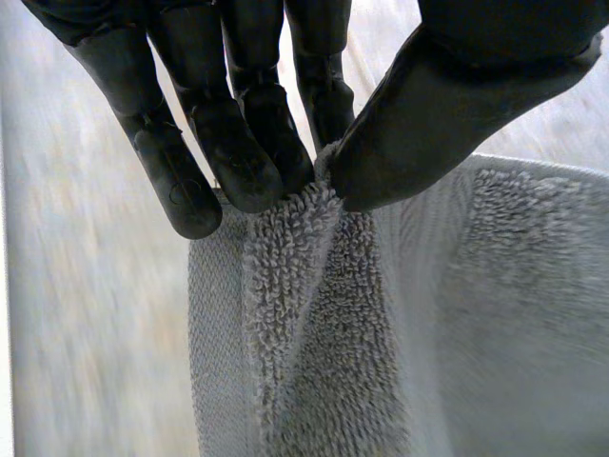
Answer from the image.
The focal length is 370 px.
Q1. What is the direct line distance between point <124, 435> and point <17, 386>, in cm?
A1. The distance is about 14.2 cm.

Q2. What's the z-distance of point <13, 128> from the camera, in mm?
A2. Somewhere near 546 mm.

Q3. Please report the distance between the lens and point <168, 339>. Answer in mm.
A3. About 471 mm.

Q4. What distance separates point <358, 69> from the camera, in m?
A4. It's roughly 0.645 m from the lens.

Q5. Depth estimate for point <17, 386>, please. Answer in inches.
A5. That's 17.4 in.

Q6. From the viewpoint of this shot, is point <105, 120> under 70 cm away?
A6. yes

